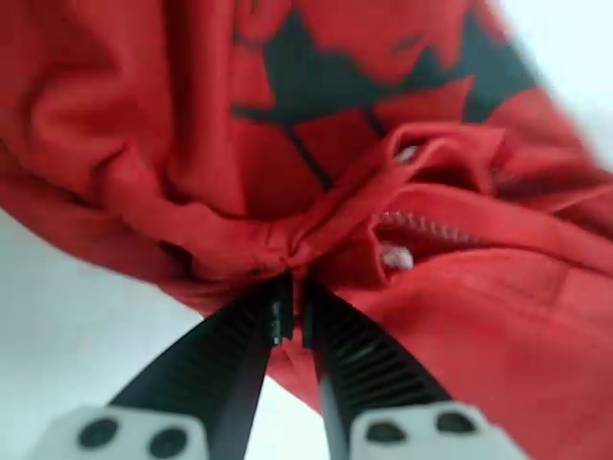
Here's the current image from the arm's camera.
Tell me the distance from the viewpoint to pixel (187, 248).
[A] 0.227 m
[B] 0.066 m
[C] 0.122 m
[C]
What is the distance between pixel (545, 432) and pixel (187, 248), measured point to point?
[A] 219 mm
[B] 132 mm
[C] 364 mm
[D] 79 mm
[B]
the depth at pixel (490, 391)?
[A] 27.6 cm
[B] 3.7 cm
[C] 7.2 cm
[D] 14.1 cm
[D]
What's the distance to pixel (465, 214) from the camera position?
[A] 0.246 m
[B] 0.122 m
[B]
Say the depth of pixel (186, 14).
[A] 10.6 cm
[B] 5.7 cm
[A]
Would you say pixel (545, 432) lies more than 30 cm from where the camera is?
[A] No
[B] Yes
[A]
